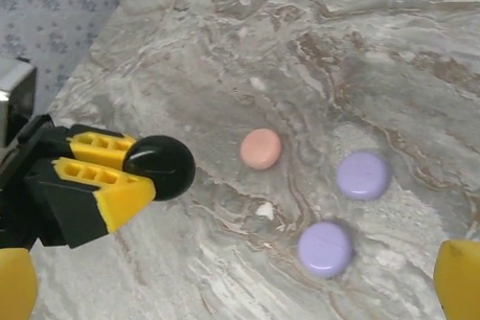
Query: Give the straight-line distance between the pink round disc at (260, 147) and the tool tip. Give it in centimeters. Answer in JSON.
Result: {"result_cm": 37.3}
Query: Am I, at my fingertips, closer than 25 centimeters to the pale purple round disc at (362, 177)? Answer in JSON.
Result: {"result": false}
